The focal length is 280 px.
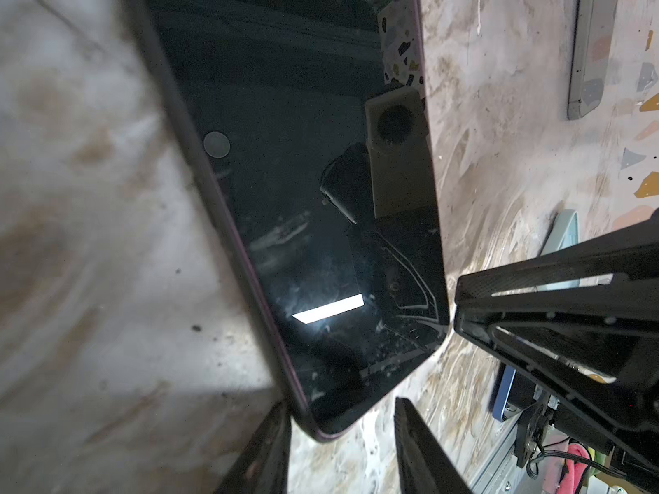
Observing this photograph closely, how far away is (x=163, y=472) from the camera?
7.4 centimetres

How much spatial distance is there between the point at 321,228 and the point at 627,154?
0.656 m

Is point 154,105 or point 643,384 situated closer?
point 154,105

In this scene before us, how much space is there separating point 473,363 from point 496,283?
0.332 feet

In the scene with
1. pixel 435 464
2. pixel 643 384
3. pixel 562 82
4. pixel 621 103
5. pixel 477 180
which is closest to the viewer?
pixel 435 464

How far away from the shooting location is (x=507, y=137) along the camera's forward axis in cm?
16.6

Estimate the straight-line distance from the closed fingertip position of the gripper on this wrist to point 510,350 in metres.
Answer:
0.073

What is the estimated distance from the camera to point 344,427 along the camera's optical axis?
99 mm

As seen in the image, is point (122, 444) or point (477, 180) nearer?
point (122, 444)

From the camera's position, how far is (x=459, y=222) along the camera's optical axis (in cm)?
14.7

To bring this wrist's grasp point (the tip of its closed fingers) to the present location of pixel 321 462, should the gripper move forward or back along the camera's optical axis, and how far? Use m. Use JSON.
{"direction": "forward", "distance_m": 0.019}

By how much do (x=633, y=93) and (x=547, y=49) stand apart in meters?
0.358

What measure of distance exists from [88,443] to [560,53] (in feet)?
1.007

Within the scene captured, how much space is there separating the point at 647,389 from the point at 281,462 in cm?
12.4

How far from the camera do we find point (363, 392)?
0.102 meters

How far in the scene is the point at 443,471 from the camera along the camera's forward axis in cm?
6.0

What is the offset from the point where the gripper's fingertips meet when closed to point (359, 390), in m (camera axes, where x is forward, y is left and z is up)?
(0.009, -0.008, 0.005)

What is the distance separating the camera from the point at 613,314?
0.268 feet

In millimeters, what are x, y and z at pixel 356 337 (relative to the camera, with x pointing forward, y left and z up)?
(97, -10, -30)

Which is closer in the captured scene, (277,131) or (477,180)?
(277,131)

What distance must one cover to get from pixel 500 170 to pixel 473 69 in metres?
0.061

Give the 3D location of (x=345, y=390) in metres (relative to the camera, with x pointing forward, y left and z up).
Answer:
(0.097, -0.006, -0.048)

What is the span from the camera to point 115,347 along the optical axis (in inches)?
2.54

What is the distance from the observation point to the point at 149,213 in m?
0.065

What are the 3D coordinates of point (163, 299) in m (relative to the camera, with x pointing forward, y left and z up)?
(0.069, 0.040, -0.012)

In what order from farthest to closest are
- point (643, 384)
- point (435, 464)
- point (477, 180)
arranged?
point (477, 180) > point (643, 384) > point (435, 464)

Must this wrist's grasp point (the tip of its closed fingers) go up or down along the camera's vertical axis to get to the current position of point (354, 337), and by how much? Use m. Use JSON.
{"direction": "up", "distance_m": 0.025}
